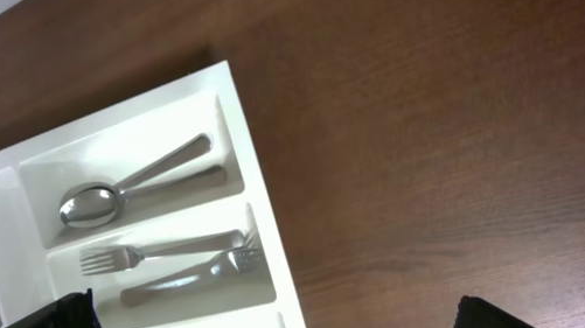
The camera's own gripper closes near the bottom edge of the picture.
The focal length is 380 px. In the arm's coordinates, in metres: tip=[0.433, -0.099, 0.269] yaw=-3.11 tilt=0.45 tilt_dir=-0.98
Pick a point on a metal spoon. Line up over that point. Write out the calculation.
Metal spoon: pixel (92, 203)
Where the gripper would land: (346, 197)
Error right in the picture ≈ -0.271 m
Error up in the picture ≈ -0.013 m
Picture right, in the arm's axes = (cos(yaw), sin(yaw)) = (cos(-3.11), sin(-3.11)) = (-1.000, -0.032)
Picture up, in the arm's axes = (-sin(yaw), cos(yaw)) = (0.032, -1.000)
Move = error right × picture right + error up × picture up = -0.271 × (-1.000, -0.032) + (-0.013) × (0.032, -1.000) = (0.271, 0.022) m
Target = tip + move = (0.433, -0.099) + (0.271, 0.022) = (0.704, -0.077) m
Distance to move = √(0.271² + 0.022²) = 0.272 m
Lined up before the move (within 0.02 m)? 0.272 ≥ 0.02, so no
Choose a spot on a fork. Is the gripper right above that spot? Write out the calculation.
Fork: pixel (116, 258)
Where the gripper would land: (346, 197)
Error right in the picture ≈ -0.252 m
Error up in the picture ≈ -0.076 m
Picture right, in the arm's axes = (cos(yaw), sin(yaw)) = (cos(-3.11), sin(-3.11)) = (-1.000, -0.032)
Picture up, in the arm's axes = (-sin(yaw), cos(yaw)) = (0.032, -1.000)
Move = error right × picture right + error up × picture up = -0.252 × (-1.000, -0.032) + (-0.076) × (0.032, -1.000) = (0.250, 0.084) m
Target = tip + move = (0.433, -0.099) + (0.250, 0.084) = (0.683, -0.015) m
Distance to move = √(0.250² + 0.084²) = 0.264 m
Lined up (within 0.02 m)? 0.264 ≥ 0.02, so no
